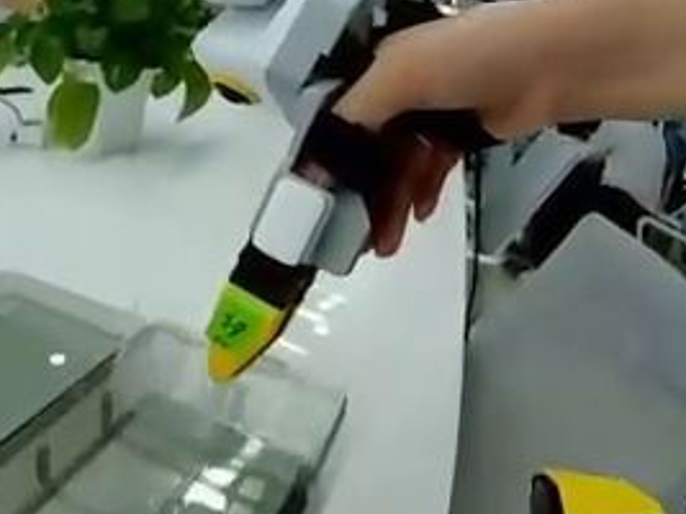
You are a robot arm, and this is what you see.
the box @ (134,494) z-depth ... 22.5 centimetres
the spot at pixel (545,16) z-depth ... 19.9 centimetres
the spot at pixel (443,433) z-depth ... 34.4 centimetres
